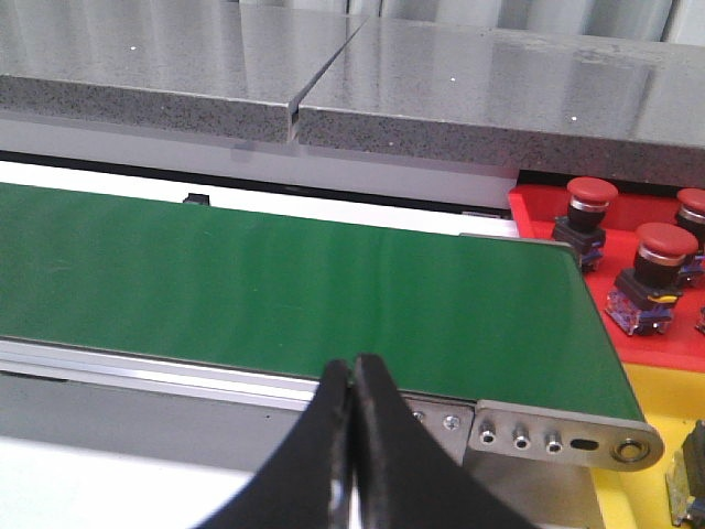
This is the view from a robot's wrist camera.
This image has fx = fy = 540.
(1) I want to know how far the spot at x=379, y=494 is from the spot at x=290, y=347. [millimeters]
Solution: approximately 196 mm
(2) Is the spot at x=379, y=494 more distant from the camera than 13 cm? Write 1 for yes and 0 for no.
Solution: 0
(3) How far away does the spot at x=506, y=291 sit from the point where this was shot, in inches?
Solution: approximately 12.4 in
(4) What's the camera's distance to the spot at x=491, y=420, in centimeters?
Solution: approximately 23.7 cm
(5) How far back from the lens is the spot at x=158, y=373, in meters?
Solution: approximately 0.251 m
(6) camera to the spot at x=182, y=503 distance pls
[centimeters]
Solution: approximately 26.6 cm
